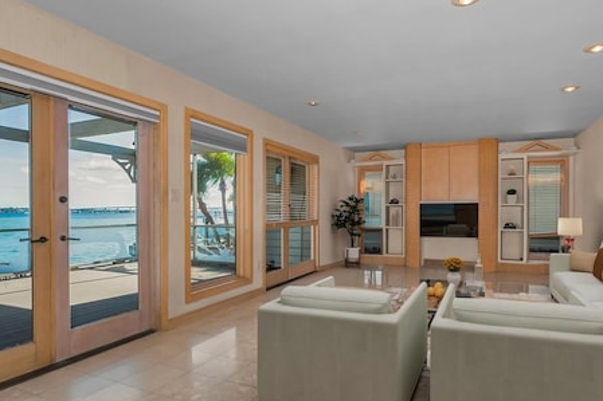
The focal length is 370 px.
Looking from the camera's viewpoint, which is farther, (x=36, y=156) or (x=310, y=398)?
(x=36, y=156)

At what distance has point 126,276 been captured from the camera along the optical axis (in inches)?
142

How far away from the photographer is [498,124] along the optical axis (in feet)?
19.6

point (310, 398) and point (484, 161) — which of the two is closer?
point (310, 398)

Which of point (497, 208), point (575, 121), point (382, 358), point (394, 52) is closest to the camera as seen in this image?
point (382, 358)

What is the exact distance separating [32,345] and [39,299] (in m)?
0.34

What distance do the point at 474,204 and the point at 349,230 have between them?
259cm

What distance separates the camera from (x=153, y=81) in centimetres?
373

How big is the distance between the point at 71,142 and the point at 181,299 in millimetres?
1832

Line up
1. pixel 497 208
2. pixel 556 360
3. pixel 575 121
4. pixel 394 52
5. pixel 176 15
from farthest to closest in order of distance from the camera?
pixel 497 208 > pixel 575 121 > pixel 394 52 > pixel 176 15 > pixel 556 360

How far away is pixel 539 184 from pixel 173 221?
6.86 metres

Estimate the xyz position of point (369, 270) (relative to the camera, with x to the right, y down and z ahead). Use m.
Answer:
(1.40, 1.43, 7.37)

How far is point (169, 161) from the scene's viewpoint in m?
3.87

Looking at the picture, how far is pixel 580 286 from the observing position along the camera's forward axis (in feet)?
11.8

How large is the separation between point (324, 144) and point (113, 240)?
474 cm

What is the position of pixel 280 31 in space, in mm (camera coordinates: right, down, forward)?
(-167, -1358, 3060)

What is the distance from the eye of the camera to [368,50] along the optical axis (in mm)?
3376

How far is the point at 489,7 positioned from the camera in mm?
2653

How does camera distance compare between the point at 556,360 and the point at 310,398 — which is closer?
the point at 556,360

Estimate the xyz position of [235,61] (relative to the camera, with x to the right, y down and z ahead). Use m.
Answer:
(-0.63, -1.34, 3.66)

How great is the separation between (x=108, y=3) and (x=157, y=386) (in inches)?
107

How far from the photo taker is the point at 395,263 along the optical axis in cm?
805

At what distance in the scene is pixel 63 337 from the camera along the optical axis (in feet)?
9.76
